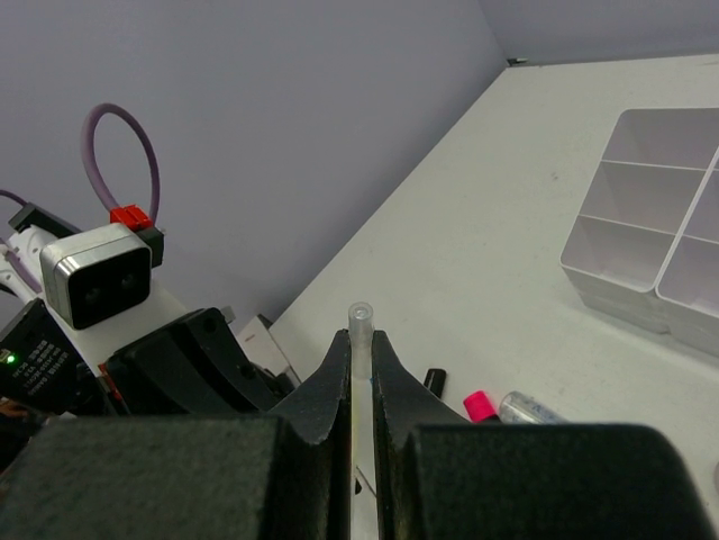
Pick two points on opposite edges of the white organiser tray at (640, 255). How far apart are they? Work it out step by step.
True span ≈ 19.9 cm
Opposite edges: (639, 109), (639, 324)
Span in the image = 324 − 109 = 215 px
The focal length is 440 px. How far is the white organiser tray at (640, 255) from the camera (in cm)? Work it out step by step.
Distance = focal length × true span ÷ span in the image = 440 × 19.9 ÷ 215 = 40.7 cm
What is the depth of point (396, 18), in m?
0.789
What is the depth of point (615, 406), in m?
0.389
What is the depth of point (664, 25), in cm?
62.8
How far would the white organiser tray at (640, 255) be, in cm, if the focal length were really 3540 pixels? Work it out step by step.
Distance = focal length × true span ÷ span in the image = 3540 × 19.9 ÷ 215 = 327.7 cm
